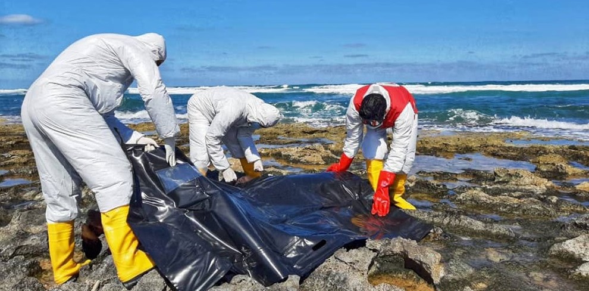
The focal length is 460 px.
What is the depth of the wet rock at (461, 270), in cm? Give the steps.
Edge pixels: (444, 269), (475, 269)
Physical span ≈ 23.1 cm
Span in the image = 475 - 444 = 31 px
Distance = focal length × physical span / span in the image = 460 × 23.1 / 31 = 342.8 cm
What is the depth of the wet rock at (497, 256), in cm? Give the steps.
Edge pixels: (484, 254), (513, 256)
Physical span ≈ 23.8 cm
Span in the image = √((513 - 484)² + (256 - 254)²) = 29 px
Distance = focal length × physical span / span in the image = 460 × 23.8 / 29 = 377.5 cm
